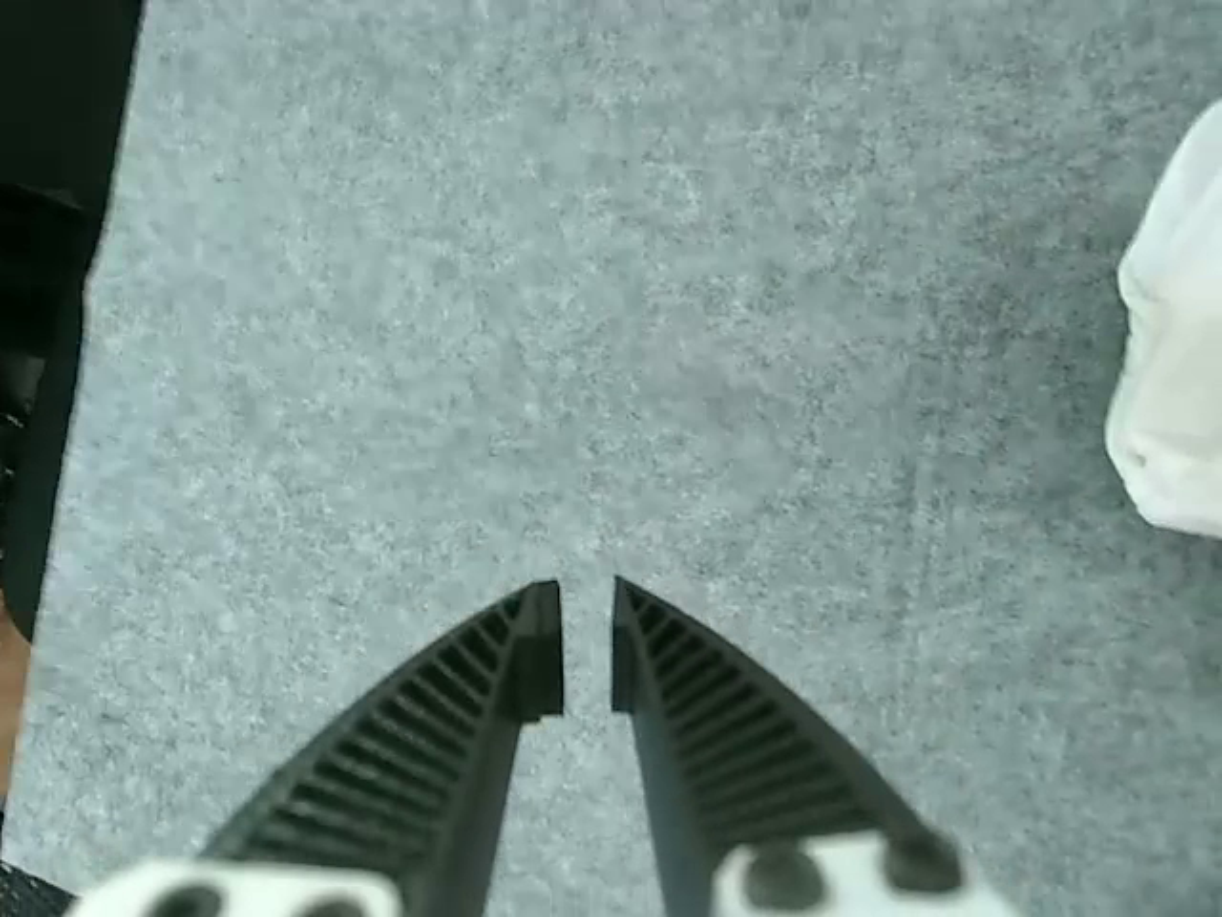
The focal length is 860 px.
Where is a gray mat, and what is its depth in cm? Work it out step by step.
Location: (573, 287)
Opposite edges: (67, 458), (1104, 458)
Size in pixels = 1104 − 67 = 1037 px
Real size ≈ 42.5 cm
Distance = focal length × real size ÷ size in pixels = 860 × 42.5 ÷ 1037 = 35.2 cm
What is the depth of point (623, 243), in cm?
31.9
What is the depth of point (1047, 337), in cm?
27.0
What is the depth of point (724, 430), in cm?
30.2
